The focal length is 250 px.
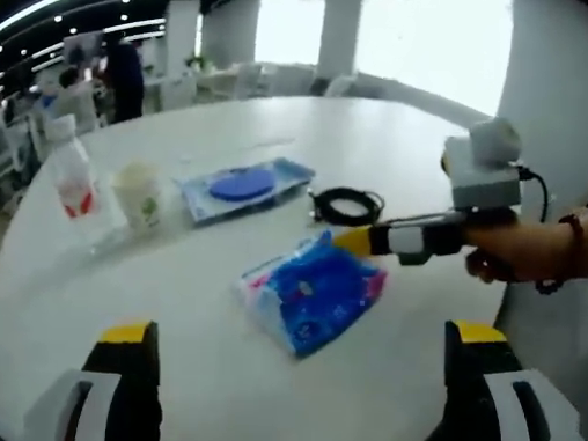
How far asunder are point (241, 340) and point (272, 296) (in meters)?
0.052

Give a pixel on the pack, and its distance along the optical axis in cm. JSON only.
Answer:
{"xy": [316, 288], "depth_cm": 21.4}

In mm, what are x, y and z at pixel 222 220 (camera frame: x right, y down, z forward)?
(-97, 0, 325)

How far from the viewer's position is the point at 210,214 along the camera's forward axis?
319mm

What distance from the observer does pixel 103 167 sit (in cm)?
44.1

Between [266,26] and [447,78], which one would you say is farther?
[266,26]

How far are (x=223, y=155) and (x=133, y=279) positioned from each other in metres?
0.345

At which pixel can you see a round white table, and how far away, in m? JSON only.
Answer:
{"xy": [267, 413], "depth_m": 0.142}

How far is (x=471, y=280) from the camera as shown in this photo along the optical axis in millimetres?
263

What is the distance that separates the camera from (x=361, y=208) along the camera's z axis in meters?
0.379

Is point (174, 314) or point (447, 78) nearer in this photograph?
point (174, 314)

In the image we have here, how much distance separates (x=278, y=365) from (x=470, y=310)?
228mm

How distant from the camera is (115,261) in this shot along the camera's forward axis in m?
0.242

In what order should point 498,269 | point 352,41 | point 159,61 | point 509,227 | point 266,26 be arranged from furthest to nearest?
1. point 159,61
2. point 266,26
3. point 352,41
4. point 498,269
5. point 509,227

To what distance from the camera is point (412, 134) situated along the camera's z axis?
0.856m

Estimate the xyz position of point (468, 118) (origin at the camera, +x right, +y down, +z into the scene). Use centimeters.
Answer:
(160.4, -94.5, 171.1)

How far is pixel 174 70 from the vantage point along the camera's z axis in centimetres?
413.5

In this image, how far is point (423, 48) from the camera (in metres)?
1.768

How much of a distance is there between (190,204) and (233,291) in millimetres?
151
